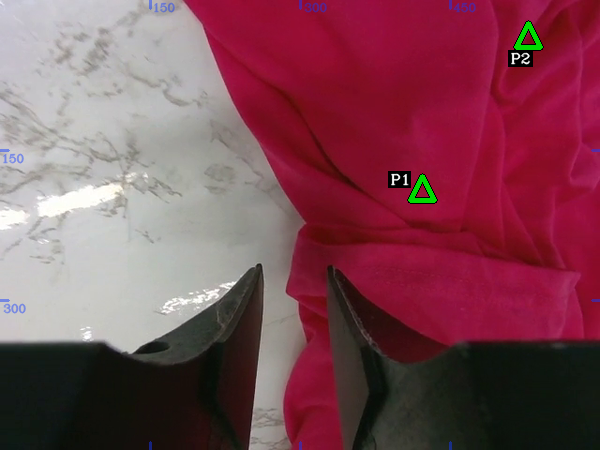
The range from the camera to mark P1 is 152 mm.
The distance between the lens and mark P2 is 136 mm.
